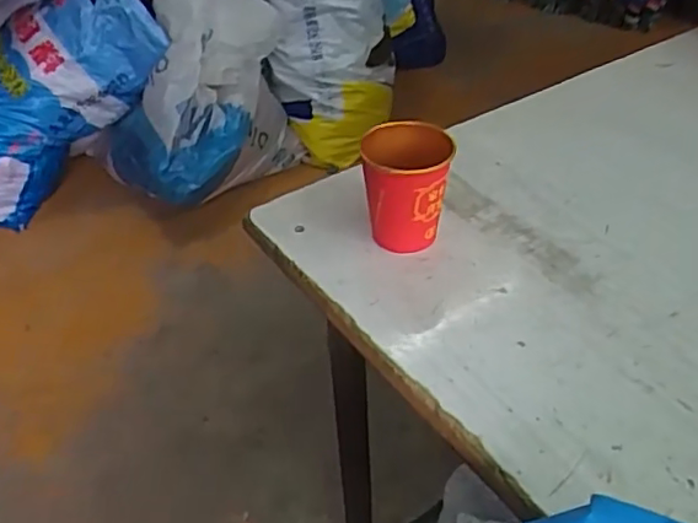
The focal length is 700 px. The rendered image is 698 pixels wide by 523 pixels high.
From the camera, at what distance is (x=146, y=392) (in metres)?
1.38

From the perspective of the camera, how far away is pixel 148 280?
171.0 centimetres

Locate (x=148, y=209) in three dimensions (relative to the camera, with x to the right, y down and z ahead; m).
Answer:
(-0.529, -0.137, 1.846)

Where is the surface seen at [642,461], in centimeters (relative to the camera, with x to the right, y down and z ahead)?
(17.0, 11.6, 40.8)

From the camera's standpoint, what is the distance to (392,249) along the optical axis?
0.56 m

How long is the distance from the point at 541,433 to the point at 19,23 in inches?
64.71

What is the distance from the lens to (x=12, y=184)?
5.841 feet

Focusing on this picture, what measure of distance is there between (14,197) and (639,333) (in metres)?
1.71

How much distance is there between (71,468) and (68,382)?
6.65 inches

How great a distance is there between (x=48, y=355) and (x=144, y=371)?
0.21 metres

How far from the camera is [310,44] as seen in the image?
1.84 m

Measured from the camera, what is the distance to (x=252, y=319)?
4.705 ft

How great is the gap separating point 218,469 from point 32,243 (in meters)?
0.88

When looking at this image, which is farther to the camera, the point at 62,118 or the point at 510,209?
the point at 62,118

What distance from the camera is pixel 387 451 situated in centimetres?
127.2

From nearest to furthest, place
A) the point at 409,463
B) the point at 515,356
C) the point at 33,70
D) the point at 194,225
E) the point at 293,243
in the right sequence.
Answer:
1. the point at 515,356
2. the point at 293,243
3. the point at 409,463
4. the point at 33,70
5. the point at 194,225

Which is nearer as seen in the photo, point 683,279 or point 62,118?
point 683,279

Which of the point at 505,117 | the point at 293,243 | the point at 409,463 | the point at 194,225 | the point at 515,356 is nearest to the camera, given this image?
the point at 515,356

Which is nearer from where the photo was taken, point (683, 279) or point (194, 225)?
point (683, 279)

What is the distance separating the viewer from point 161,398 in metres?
1.38

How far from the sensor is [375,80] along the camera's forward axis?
190.3 cm

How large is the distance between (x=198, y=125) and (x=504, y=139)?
1.14m

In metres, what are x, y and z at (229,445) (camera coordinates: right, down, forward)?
(-0.226, 0.346, 1.321)
